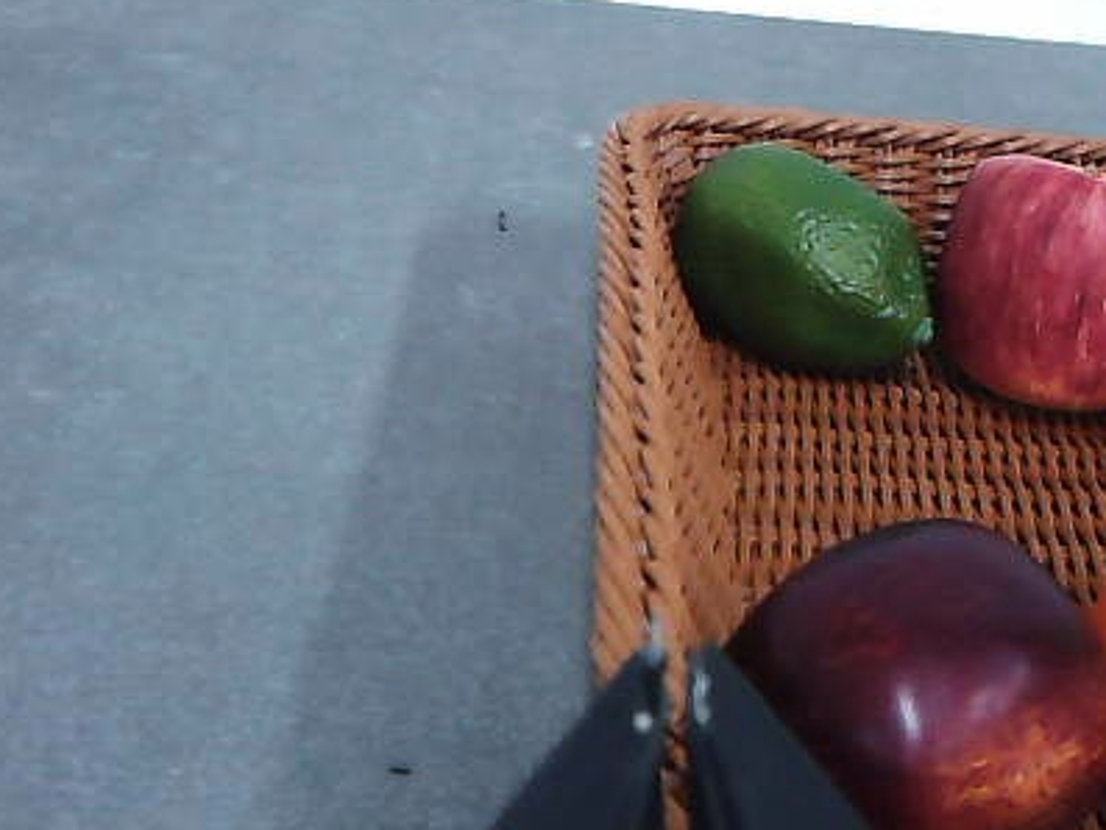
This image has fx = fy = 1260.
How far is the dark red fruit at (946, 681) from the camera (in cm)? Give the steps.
Actual size ≈ 5.7 cm
Endpoints: (837, 550), (1068, 828)
Size in the image = √((1068 - 837)² + (828 - 550)²) = 361 px
Depth = focal length × actual size / size in the image = 1260 × 5.7 / 361 = 19.9 cm
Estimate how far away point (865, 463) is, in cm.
34.3
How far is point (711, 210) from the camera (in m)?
0.362
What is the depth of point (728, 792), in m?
0.095
